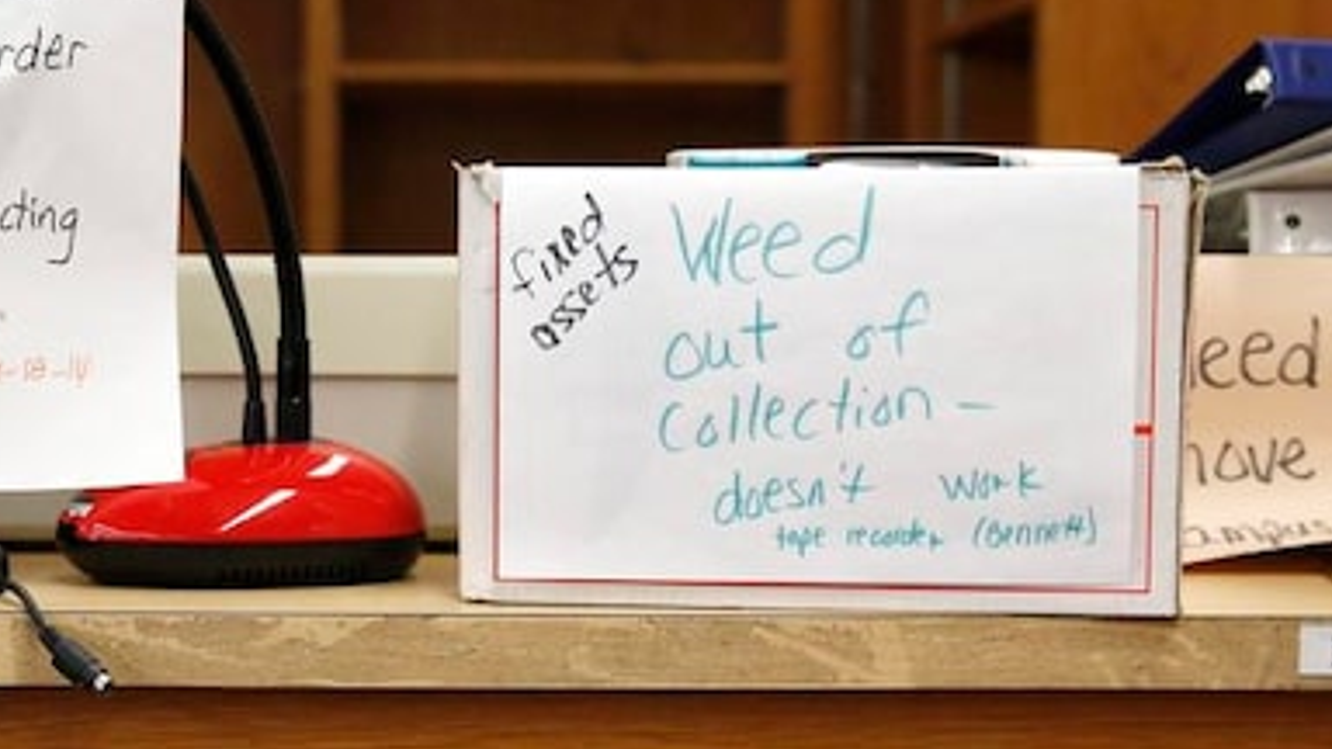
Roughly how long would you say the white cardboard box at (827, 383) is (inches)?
around 13.0 in
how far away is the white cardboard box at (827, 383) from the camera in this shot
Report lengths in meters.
around 1.095 m
